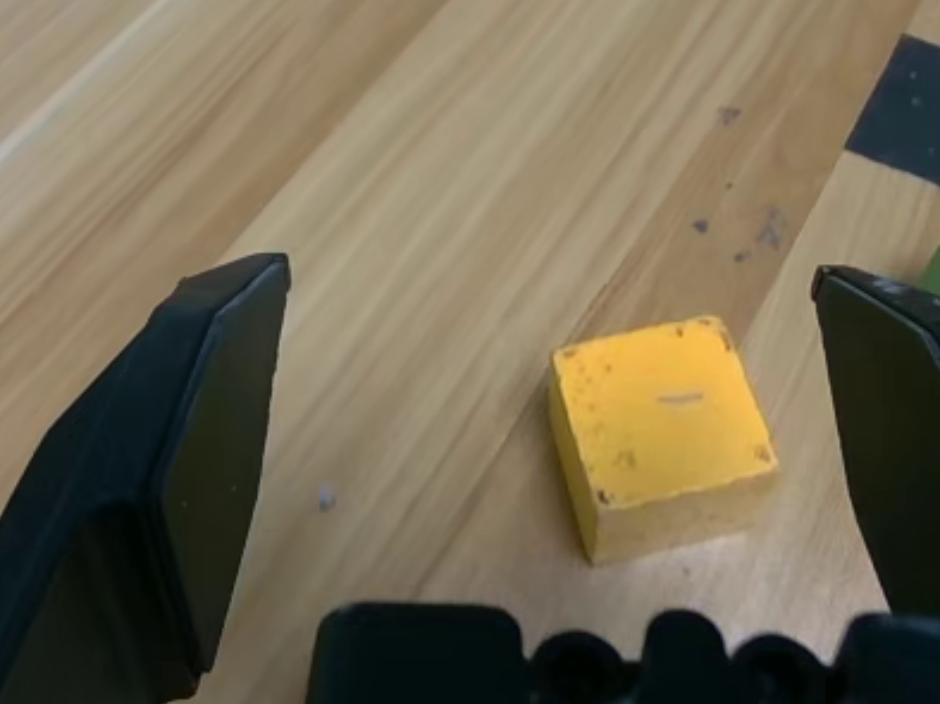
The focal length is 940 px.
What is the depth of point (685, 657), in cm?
6.2
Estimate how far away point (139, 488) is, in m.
0.07
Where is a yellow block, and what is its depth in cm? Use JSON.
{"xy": [664, 437], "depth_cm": 18.9}
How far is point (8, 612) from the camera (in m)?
0.07
